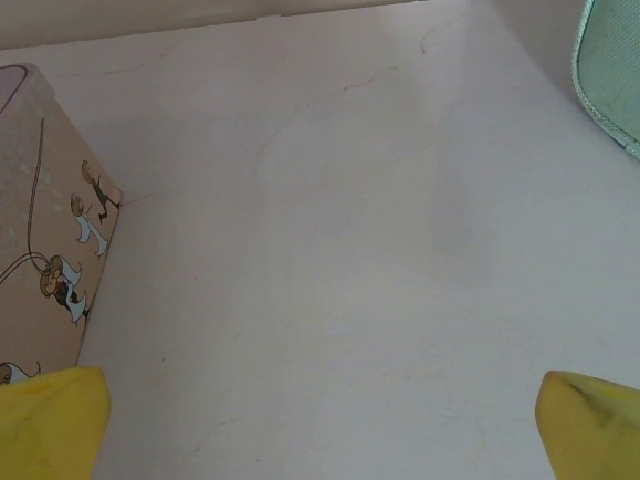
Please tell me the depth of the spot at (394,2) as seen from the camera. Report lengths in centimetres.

38.9 centimetres

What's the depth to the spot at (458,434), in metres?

0.152 metres

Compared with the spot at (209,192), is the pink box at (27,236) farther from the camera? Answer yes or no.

no

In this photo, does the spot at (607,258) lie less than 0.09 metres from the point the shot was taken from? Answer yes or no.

no

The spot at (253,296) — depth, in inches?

7.9 inches

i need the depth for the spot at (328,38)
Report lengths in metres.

0.342 metres

